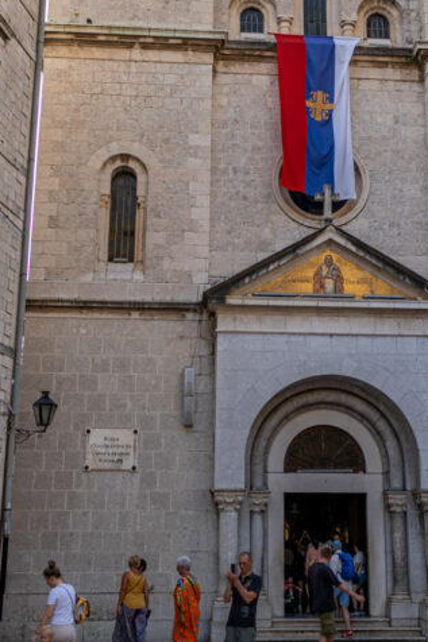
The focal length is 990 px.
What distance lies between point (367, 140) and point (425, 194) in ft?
5.84

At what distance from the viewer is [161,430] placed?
64.9ft

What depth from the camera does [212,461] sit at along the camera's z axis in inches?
774

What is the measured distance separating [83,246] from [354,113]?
6777 millimetres

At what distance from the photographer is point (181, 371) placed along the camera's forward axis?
20076mm

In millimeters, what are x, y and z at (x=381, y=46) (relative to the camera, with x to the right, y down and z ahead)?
(3850, -6323, 22189)

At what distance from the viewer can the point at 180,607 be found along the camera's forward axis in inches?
584

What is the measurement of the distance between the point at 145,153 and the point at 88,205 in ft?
5.51

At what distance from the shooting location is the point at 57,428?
1970 centimetres

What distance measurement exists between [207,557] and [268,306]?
16.2 ft

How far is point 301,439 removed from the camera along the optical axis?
2032cm

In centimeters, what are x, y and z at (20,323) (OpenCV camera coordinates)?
(-343, 2, 1790)

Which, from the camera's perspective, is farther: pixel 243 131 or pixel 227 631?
pixel 243 131

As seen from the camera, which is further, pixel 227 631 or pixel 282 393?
pixel 282 393

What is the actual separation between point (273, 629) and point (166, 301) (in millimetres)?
6608

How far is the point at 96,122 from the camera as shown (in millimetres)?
21313

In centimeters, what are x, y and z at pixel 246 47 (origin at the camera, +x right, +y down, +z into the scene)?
(73, -616, 2187)

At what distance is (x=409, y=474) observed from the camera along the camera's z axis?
19.7 meters

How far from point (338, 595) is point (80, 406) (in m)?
6.16

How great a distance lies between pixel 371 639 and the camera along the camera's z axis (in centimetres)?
1861

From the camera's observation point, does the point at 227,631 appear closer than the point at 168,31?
Yes
